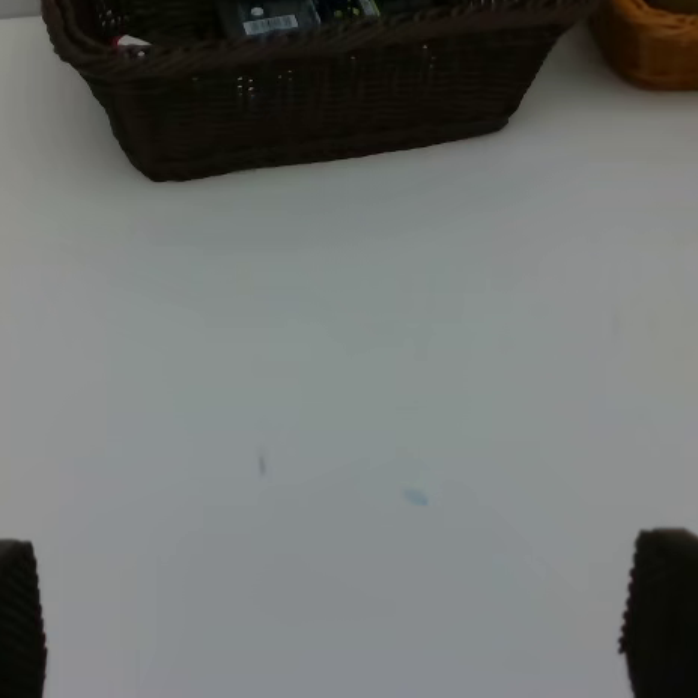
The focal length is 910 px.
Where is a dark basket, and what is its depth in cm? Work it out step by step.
Location: (315, 95)
Edges: (83, 78), (533, 78)
Span in the image = 533 − 83 = 450 px
Real span ≈ 25.5 cm
Depth = focal length × real span ÷ span in the image = 910 × 25.5 ÷ 450 = 51.6 cm
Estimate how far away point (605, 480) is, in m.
0.433
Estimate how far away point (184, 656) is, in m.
0.376
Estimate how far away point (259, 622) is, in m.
0.386
